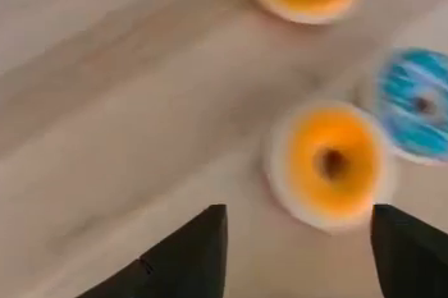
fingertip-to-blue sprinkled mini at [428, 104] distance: 9.2 cm.
